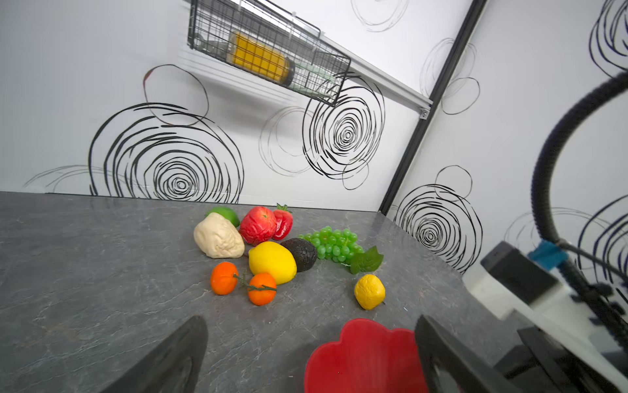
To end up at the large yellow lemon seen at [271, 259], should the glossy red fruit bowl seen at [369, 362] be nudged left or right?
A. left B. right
A. left
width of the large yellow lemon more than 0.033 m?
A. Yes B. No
A. Yes
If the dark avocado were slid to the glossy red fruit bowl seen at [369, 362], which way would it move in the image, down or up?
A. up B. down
B. down
